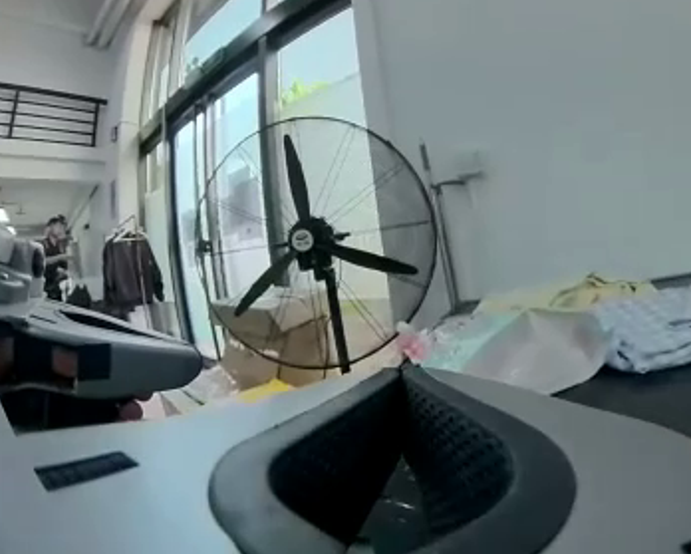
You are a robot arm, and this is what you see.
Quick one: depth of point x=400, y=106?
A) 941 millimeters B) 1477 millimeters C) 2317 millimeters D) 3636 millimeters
A) 941 millimeters
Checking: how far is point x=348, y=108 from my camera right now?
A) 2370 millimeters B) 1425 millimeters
B) 1425 millimeters
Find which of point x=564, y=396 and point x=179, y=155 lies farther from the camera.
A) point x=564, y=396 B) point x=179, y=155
B) point x=179, y=155
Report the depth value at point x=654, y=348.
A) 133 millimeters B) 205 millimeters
B) 205 millimeters
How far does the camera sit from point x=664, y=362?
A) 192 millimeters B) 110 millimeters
A) 192 millimeters
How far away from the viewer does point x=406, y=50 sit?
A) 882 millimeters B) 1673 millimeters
A) 882 millimeters
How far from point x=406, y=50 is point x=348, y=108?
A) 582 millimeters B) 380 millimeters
A) 582 millimeters
